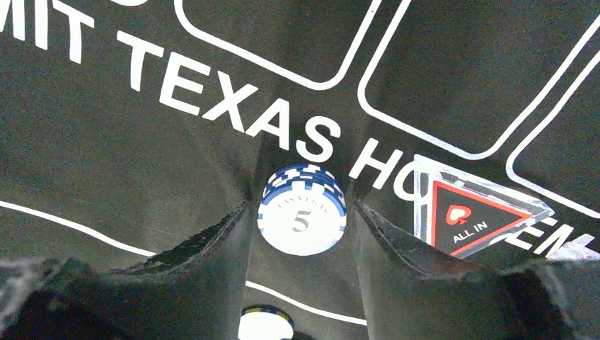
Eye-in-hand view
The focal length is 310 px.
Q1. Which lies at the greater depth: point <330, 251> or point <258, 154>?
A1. point <330, 251>

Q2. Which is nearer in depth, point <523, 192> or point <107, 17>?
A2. point <107, 17>

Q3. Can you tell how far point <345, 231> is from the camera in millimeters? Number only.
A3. 164

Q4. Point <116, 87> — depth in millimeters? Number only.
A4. 131

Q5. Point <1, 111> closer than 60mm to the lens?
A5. no

